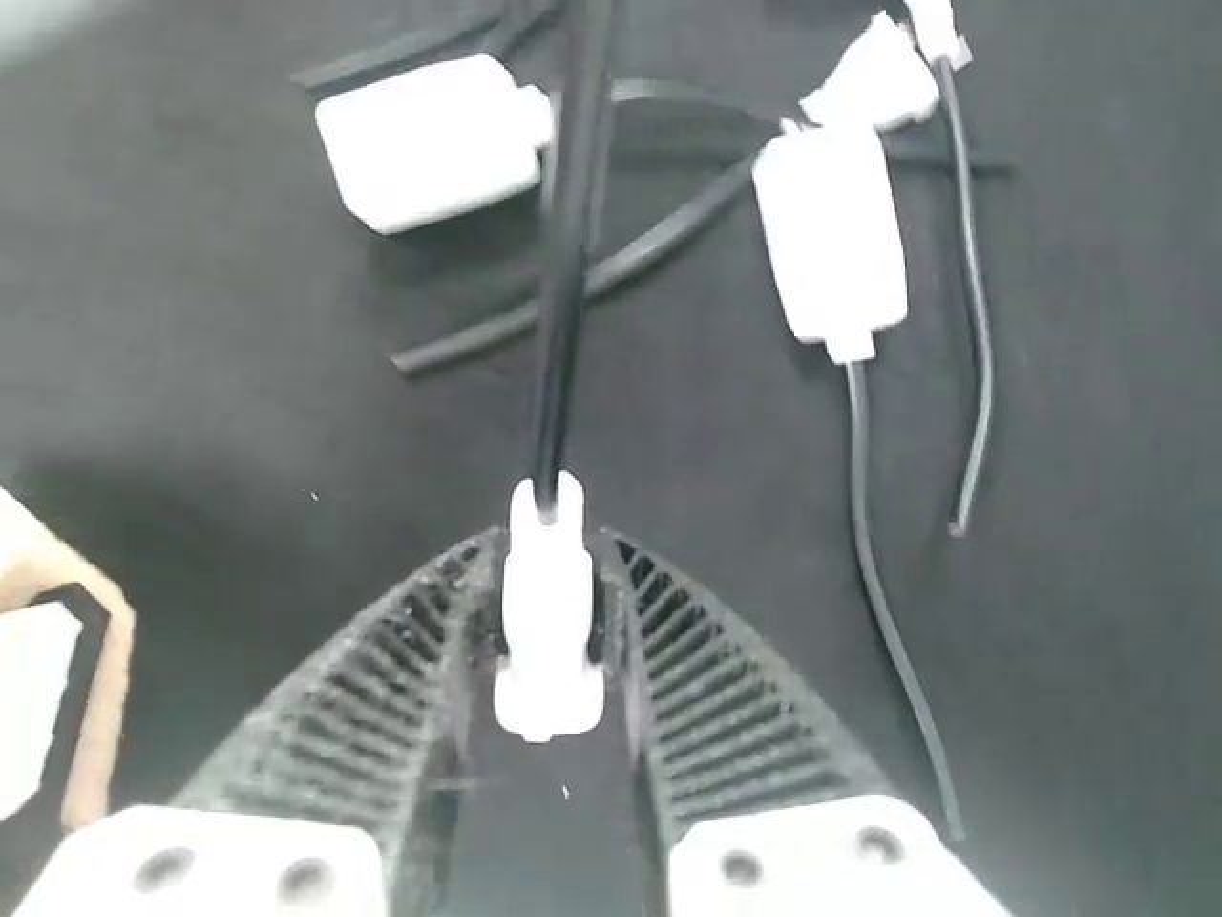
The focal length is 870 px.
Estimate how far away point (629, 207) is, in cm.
24.6
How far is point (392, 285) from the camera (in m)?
0.244
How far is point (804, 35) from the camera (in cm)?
24.8
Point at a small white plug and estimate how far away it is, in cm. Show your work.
Pixel: (548, 686)
Endpoints: (549, 522), (549, 738)
Size in the image = 738 − 522 = 216 px
Physical size ≈ 3.1 cm
Distance = focal length × physical size ÷ size in the image = 870 × 3.1 ÷ 216 = 12.5 cm
